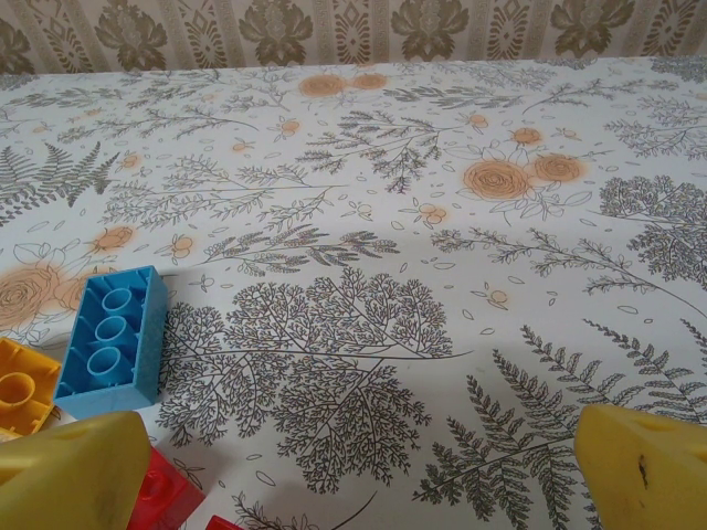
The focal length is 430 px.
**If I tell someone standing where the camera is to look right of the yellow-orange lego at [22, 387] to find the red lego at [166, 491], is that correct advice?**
yes

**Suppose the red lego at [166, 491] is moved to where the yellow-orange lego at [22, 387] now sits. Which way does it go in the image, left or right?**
left

